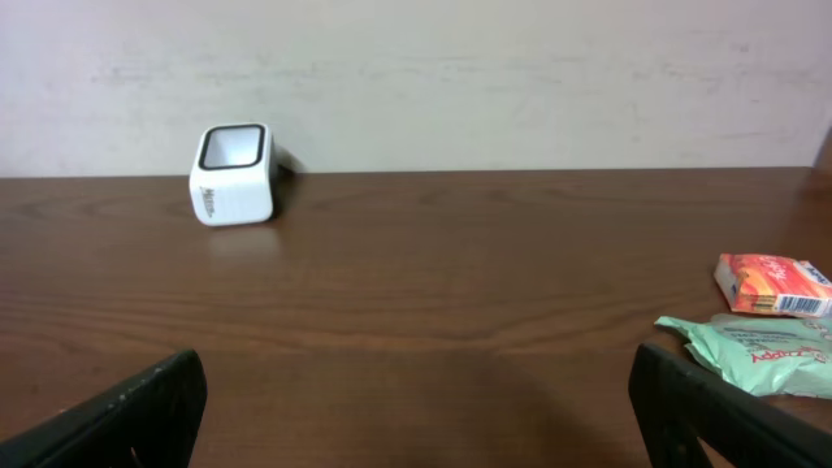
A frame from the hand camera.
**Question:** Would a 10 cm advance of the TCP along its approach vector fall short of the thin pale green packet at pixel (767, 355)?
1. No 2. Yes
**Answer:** 2

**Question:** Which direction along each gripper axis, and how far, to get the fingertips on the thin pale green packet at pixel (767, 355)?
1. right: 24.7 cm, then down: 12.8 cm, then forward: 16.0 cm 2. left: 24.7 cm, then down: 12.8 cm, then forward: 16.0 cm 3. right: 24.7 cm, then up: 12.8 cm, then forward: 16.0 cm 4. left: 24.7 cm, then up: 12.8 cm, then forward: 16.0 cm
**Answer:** 1

